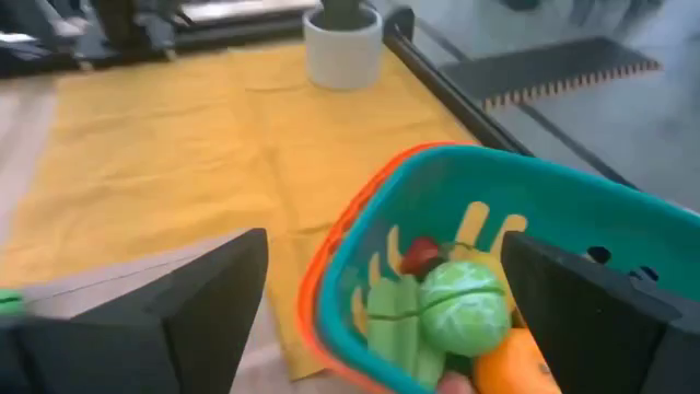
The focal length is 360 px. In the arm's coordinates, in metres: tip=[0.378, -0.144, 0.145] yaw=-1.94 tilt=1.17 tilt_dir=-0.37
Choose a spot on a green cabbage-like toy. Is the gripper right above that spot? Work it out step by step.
Green cabbage-like toy: pixel (465, 315)
Going straight down, the gripper lands at: (371, 338)
Error right in the picture ≈ 0.053 m
Error up in the picture ≈ 0.026 m
Picture right, in the arm's axes = (cos(yaw), sin(yaw)) = (cos(-1.94), sin(-1.94)) = (-0.361, -0.933)
Picture up, in the arm's axes = (-sin(yaw), cos(yaw)) = (0.933, -0.361)
Move = error right * picture right + error up * picture up = 0.053 * (-0.361, -0.933) + 0.026 * (0.933, -0.361) = (0.005, -0.059) m
Goal = tip + move = (0.378, -0.144) + (0.005, -0.059) = (0.383, -0.203) m
Distance to move = sqrt(0.005^2 + (-0.059)^2) = 0.059 m
Lined up (within 0.02 m)? 0.059 >= 0.02, so no
